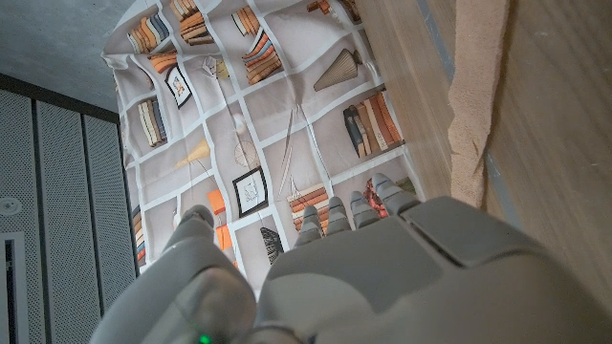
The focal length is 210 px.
The camera sees the spot at pixel <218, 237> at a depth of 61 cm.
Of the two, the wrap at <478, 87> and the spot at pixel <529, 38>, the one nearest the camera is the spot at pixel <529, 38>.
Comparing the spot at pixel <111, 195> and the spot at pixel <508, 80>, the smaller distance from the camera belongs to the spot at pixel <508, 80>.
Compared with the spot at pixel <403, 174>, the spot at pixel <79, 206> is farther from the lens by 61 cm.
The spot at pixel <242, 90> has a depth from the camera of 61 cm.
distance from the wrap at <478, 87> to the spot at pixel <111, 195> is roughly 166 cm
The distance separating the spot at pixel <79, 206> and the spot at pixel <529, 38> is roughly 163 cm.
